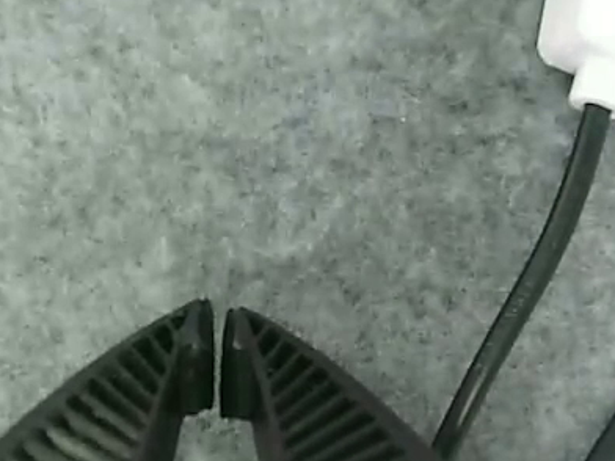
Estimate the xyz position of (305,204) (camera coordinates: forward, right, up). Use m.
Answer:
(0.142, 0.000, 0.005)

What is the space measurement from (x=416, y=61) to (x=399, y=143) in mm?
17

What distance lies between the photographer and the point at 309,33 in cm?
14.3

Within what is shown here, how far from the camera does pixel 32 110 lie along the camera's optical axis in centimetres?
13.2

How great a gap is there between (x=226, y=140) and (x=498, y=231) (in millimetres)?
59

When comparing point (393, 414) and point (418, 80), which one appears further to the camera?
point (418, 80)

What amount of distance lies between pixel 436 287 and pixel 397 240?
12 mm

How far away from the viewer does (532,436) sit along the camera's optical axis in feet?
0.492

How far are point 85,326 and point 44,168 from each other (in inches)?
1.22

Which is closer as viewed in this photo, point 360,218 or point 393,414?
point 393,414

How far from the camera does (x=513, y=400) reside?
0.150 meters

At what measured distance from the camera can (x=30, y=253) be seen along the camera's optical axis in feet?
0.428

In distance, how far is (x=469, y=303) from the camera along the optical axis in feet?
0.486

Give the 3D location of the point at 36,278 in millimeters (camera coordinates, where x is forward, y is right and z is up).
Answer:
(131, -51, -9)

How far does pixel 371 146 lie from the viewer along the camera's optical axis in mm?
145

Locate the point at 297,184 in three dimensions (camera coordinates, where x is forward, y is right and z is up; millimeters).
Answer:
(142, -2, 9)

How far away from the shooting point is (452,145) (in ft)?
0.487

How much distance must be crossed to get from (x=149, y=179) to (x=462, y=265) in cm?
6.5

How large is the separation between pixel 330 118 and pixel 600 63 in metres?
0.052

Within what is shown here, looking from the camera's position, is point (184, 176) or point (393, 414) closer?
point (393, 414)

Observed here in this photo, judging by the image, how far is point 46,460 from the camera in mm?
89
